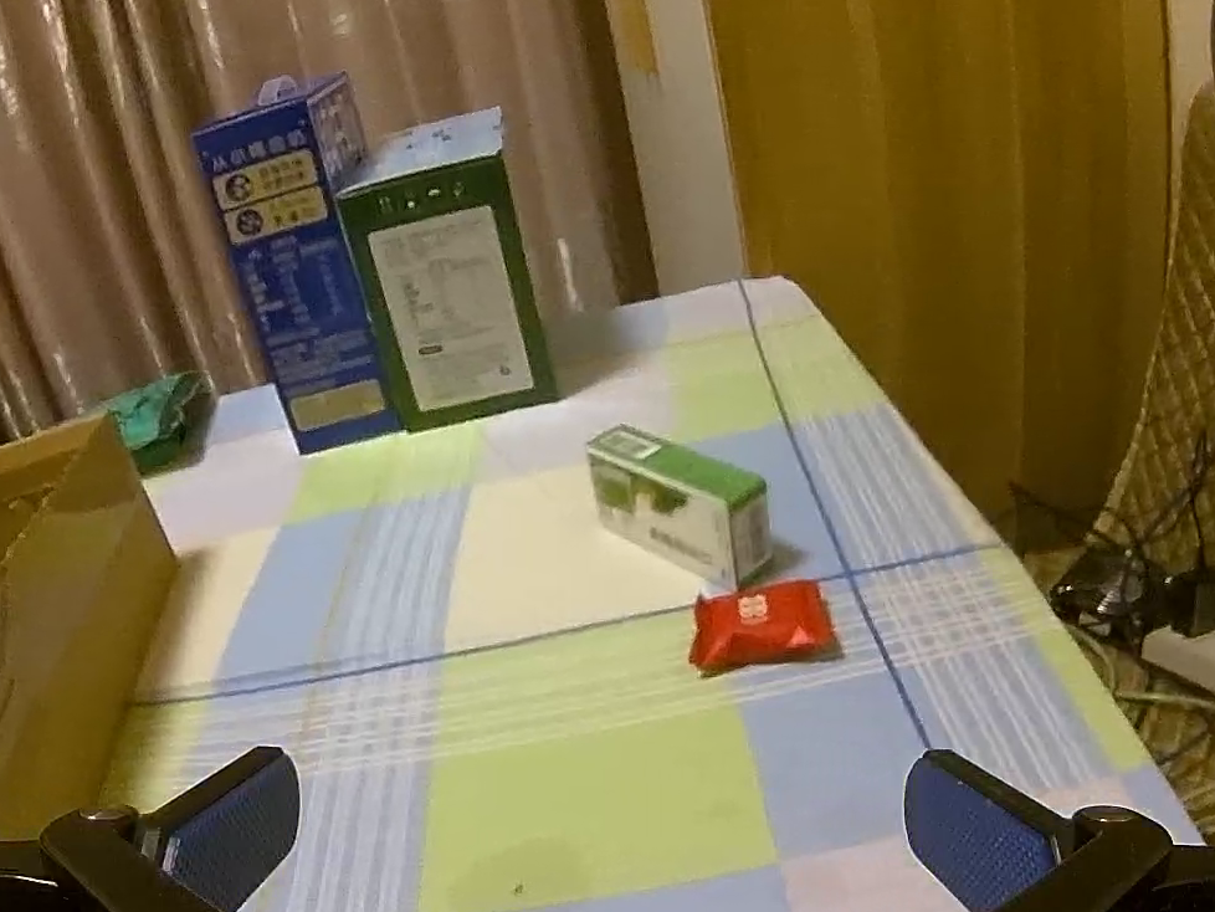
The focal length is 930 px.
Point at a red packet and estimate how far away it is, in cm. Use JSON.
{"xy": [780, 619], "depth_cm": 44.9}
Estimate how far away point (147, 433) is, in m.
0.75
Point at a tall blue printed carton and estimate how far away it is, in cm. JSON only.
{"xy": [277, 159], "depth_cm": 60.9}
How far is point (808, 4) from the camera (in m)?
0.73
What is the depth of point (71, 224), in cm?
153.1
